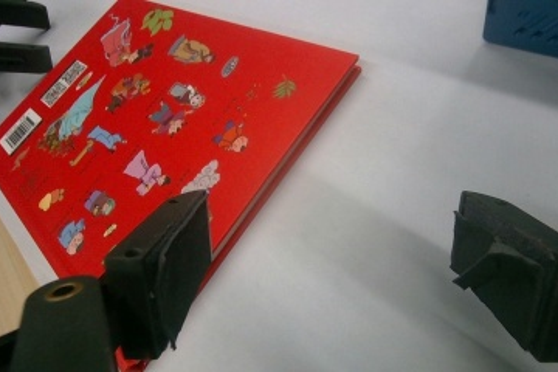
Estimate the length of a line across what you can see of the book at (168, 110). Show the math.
Physical size ≈ 17.3 cm
Endpoints: (53, 267), (232, 24)
Size in the image = sqrt((232 - 53)^2 + (267 - 24)^2) = 302 px
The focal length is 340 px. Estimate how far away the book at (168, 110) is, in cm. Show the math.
Distance = focal length * physical size / size in the image = 340 * 17.3 / 302 = 19.5 cm
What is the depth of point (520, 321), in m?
0.07
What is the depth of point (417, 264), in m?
0.12
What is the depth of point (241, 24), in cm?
22.7
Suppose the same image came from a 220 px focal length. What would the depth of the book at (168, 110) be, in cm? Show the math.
Distance = focal length * physical size / size in the image = 220 * 17.3 / 302 = 12.6 cm
